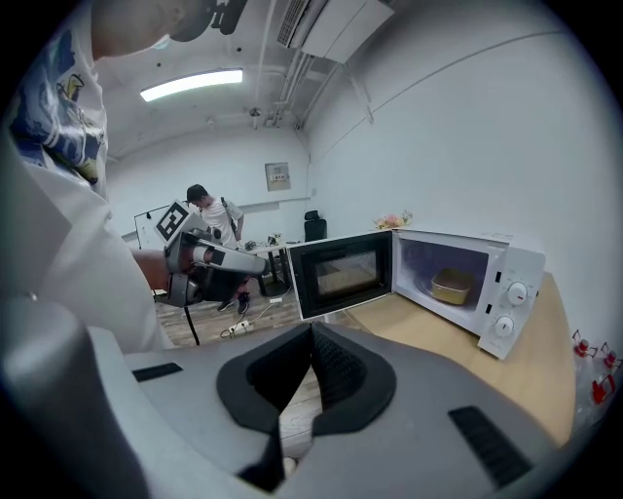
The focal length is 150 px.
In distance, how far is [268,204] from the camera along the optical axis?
2688mm

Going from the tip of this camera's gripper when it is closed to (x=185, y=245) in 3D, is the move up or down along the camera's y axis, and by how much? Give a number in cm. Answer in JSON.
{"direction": "up", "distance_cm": 5.8}

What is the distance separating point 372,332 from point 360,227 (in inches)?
63.20

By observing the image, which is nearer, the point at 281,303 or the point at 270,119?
the point at 281,303

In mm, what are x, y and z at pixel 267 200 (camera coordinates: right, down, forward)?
(-840, -921, 2661)

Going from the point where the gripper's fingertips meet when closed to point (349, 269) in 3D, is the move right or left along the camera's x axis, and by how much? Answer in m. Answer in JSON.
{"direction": "right", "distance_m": 0.129}

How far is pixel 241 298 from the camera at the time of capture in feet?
6.025

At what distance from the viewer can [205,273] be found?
207 millimetres

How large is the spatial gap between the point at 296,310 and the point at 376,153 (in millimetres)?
1950

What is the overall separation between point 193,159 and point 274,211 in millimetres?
1884

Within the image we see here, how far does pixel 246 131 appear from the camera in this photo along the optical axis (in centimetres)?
227.5

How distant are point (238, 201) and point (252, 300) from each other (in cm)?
176.9

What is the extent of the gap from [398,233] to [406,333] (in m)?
0.303

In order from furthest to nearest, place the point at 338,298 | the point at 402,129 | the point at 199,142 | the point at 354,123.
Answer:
the point at 199,142 > the point at 354,123 > the point at 402,129 > the point at 338,298

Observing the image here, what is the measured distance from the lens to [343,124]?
1.596 metres

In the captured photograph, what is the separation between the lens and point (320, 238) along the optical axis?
2.797 meters

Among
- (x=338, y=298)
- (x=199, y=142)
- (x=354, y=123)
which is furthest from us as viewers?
(x=199, y=142)

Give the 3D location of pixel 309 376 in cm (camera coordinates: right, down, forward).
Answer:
(-1.7, 90.1, 84.6)

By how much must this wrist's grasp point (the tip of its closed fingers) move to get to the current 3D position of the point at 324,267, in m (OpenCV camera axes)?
(0.046, 0.003, 0.325)

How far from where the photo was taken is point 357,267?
464mm

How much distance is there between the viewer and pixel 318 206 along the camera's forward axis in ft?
9.167

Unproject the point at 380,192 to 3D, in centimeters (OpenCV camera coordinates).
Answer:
(71.3, -58.4, 139.4)

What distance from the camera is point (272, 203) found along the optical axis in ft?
8.898

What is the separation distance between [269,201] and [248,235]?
2.485 feet

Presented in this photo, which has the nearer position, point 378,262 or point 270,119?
point 378,262

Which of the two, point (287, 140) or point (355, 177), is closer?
point (355, 177)

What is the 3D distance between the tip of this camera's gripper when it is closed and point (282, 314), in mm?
1704
